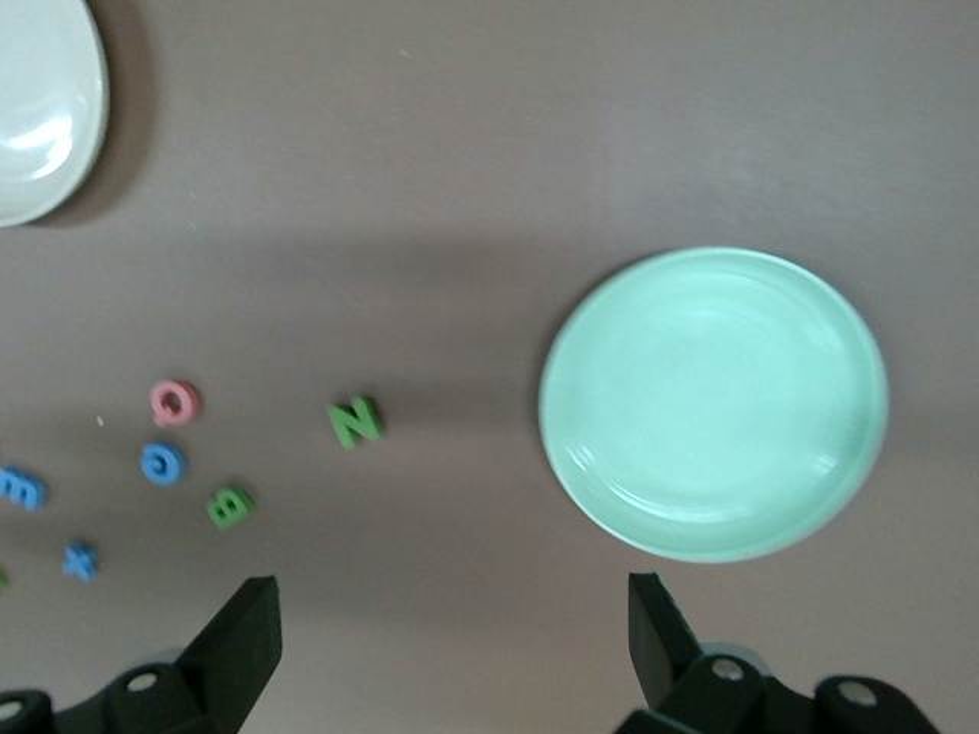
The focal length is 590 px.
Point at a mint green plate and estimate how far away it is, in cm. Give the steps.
Location: (715, 381)
Endpoints: (540, 404), (886, 404)
Size in pixels = 886 − 540 = 346 px
Actual size ≈ 20.0 cm
Distance from the camera = focal length × actual size ÷ size in pixels = 590 × 20.0 ÷ 346 = 34.1 cm
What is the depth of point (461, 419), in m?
0.407
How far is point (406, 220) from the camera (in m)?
0.380
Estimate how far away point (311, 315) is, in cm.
40.5
